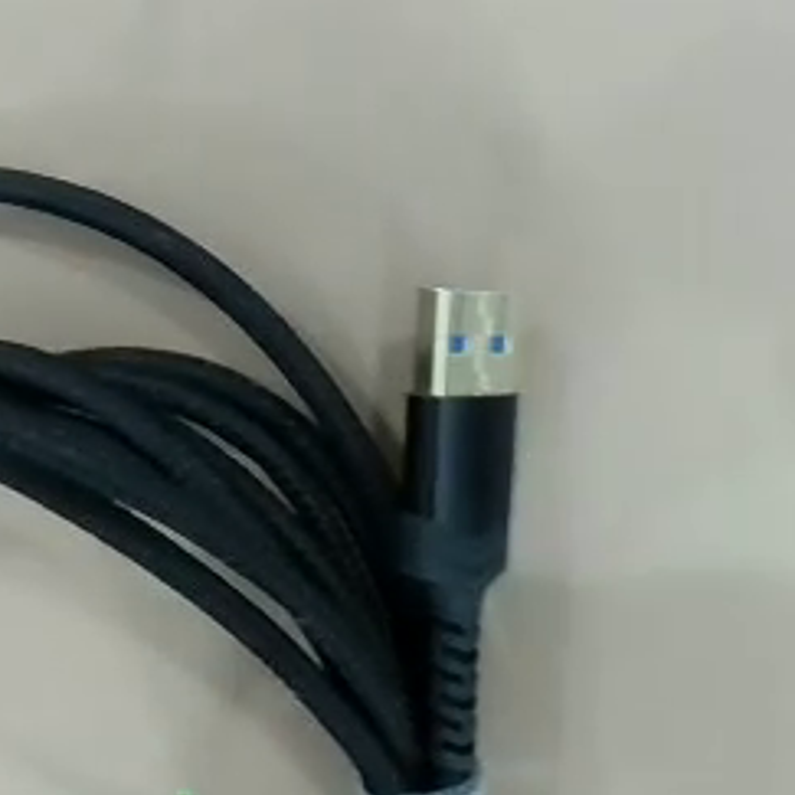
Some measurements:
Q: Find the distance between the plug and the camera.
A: 134 mm
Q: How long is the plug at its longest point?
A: 37 mm
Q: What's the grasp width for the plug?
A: 12 mm
